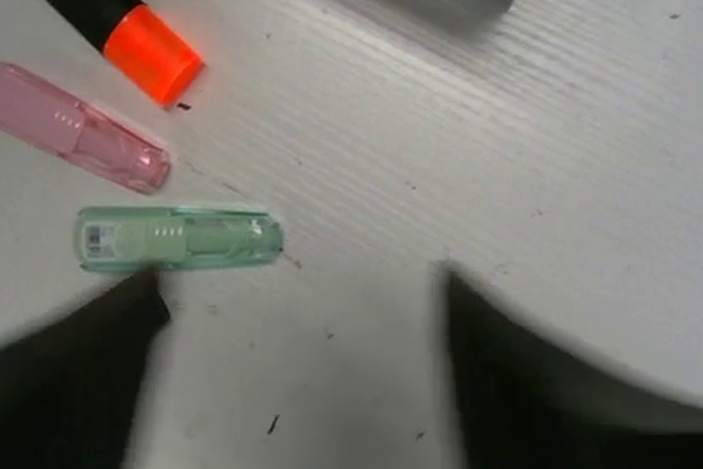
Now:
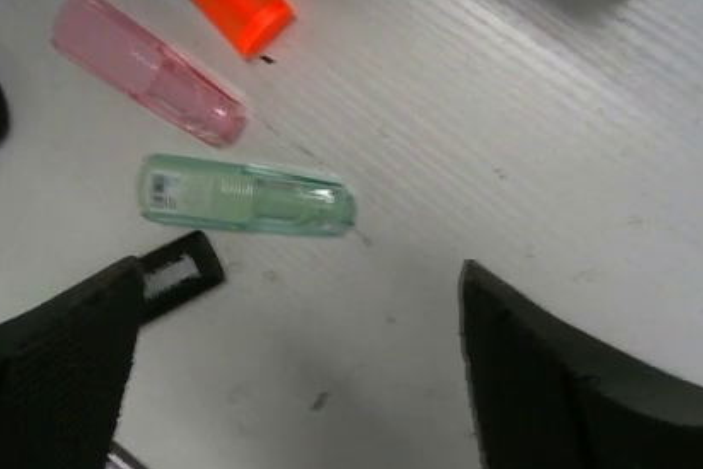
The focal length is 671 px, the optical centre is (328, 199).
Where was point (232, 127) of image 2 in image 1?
[158, 172]
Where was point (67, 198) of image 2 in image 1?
[7, 261]
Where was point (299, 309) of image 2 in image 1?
[242, 338]
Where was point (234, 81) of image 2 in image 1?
[155, 129]
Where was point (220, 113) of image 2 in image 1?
[145, 161]
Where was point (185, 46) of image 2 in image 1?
[105, 103]
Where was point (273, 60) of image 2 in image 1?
[190, 106]
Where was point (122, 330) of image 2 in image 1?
on the gripper
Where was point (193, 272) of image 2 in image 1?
hidden
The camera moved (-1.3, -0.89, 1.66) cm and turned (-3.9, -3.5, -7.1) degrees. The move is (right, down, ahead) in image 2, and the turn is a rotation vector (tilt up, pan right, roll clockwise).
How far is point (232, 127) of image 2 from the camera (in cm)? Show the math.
In image 1: (158, 172)
Lens distortion: small
Without the rotation = (158, 172) rotated by (3.9, 3.5, 7.1) degrees = (207, 109)
Disparity in x = 207 − 232 = -25 px
Pixels from centre = 207 − 328 = -121 px
Depth = (focal length × move right − pixels from centre × move ahead) ÷ disparity = (671 × (-1.3) − (-121) × 1.66) ÷ (-25) = (-872.3 − (-200.86)) ÷ (-25) = -671.44 ÷ (-25) = 26.9 cm
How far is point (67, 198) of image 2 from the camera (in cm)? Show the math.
In image 1: (7, 261)
Lens distortion: small
Without the rotation = (7, 261) rotated by (3.9, 3.5, 7.1) degrees = (54, 178)
Disparity in y = 178 − 198 = -20 px
Pixels from centre = 178 − 199 = -21 px
Depth = (focal length × move down − pixels from centre × move ahead) ÷ disparity = (671 × (-0.89) − (-21) × 1.66) ÷ (-20) = (-597.19 − (-34.86)) ÷ (-20) = -562.33 ÷ (-20) = 28.1 cm
